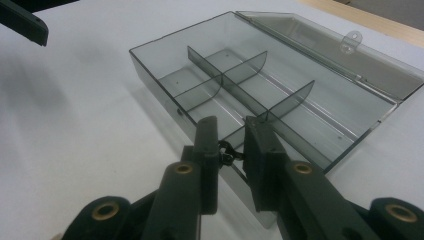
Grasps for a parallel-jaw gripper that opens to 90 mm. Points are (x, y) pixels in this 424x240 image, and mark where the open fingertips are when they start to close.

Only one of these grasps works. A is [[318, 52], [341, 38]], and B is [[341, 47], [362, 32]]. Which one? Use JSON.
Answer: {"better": "B", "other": "misses"}

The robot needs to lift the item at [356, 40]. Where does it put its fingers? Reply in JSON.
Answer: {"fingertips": [[336, 35], [369, 44]]}

